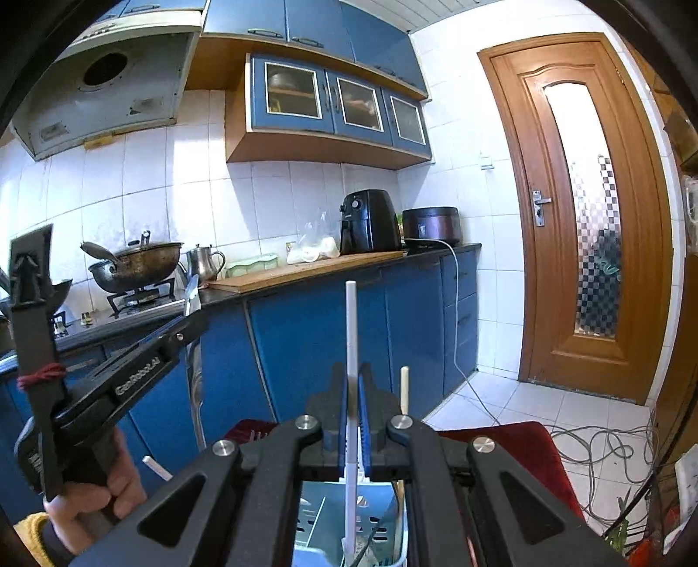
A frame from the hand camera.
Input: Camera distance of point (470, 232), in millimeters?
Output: 1374 mm
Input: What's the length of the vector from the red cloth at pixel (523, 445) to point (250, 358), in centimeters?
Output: 62.0 cm
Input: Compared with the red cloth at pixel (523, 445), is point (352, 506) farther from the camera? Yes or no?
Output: no
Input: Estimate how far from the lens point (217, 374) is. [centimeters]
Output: 58.1 cm
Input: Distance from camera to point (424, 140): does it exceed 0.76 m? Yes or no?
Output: yes
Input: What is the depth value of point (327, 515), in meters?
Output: 0.166 m
